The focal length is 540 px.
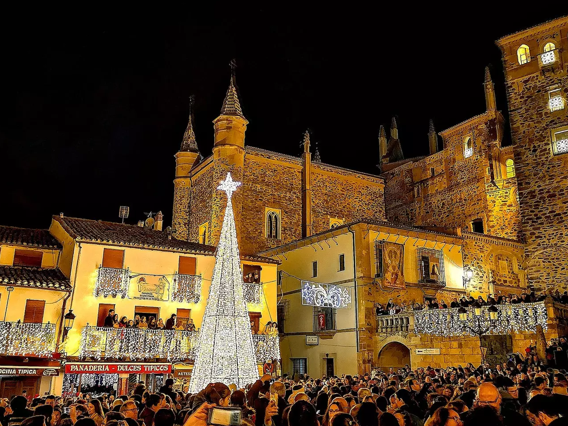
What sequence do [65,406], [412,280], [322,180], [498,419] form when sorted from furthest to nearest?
1. [322,180]
2. [412,280]
3. [65,406]
4. [498,419]

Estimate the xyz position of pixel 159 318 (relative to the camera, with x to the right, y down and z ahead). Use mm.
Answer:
(-5697, 4819, 24400)

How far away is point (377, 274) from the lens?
2794cm

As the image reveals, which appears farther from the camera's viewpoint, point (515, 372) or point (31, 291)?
point (31, 291)

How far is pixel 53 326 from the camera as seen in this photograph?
21.8 metres

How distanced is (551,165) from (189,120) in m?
25.1

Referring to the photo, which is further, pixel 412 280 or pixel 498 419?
pixel 412 280

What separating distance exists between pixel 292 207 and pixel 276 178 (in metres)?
2.28

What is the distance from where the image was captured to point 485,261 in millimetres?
31250

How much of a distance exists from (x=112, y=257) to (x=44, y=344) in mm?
4742

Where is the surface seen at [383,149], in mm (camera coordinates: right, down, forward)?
(8398, -5351, 45603)

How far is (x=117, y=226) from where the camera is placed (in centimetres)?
2905

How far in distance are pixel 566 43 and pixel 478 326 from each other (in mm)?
17608

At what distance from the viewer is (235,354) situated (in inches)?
649

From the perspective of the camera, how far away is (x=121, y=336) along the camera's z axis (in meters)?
22.5

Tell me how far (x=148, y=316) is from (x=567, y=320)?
17.5m

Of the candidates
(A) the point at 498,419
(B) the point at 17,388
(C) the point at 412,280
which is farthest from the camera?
(C) the point at 412,280

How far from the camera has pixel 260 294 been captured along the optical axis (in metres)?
27.8

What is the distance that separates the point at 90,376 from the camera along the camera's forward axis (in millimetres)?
24005

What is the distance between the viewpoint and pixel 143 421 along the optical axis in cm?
668

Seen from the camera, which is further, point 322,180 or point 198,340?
point 322,180

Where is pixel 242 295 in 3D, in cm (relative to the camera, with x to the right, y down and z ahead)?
(-132, 261, 1702)

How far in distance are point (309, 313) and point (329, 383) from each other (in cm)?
1640
